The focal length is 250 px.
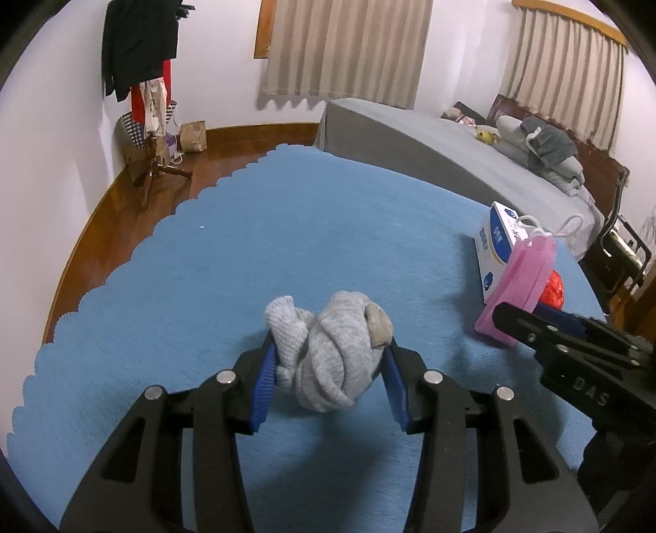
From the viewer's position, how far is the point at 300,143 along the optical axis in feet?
6.670

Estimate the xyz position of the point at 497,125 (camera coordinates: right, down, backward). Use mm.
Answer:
(1281, -1097, -1373)

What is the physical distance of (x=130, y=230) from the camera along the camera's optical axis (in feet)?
3.152

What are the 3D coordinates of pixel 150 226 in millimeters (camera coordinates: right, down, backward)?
(-883, -208, -1001)

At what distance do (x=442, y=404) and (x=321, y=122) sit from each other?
2.010m

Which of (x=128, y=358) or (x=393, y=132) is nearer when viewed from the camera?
(x=128, y=358)

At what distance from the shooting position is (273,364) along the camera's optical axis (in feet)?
0.309

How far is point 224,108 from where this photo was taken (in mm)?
1662

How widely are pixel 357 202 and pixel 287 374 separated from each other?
23.3cm

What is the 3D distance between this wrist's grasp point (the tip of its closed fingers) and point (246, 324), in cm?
6.0

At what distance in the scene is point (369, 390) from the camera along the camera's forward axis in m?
0.133

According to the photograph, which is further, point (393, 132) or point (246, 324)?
point (393, 132)

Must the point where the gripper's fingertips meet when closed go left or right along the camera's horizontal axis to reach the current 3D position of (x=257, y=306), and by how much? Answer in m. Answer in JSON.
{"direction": "left", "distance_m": 0.049}

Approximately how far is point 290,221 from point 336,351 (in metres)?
0.181

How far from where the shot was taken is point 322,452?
0.104m

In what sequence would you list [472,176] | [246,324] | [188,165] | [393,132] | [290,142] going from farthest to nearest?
[290,142] > [188,165] > [393,132] > [472,176] > [246,324]

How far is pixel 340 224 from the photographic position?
0.821 ft

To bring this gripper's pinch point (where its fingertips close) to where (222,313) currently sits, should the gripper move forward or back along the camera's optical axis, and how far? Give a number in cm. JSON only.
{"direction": "forward", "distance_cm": 2.8}

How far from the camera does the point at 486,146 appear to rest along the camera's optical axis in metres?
1.356

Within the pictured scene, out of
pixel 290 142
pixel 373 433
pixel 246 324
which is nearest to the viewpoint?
pixel 373 433

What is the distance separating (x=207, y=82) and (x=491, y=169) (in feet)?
6.780

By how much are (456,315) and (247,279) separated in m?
0.167

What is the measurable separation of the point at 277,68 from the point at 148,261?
6.958ft

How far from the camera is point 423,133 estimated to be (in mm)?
992

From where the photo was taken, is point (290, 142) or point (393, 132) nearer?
point (393, 132)

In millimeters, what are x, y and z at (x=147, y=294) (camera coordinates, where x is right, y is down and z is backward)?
(-140, 20, -157)

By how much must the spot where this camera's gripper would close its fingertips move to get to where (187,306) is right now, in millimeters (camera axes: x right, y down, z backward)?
(-100, -8, -27)
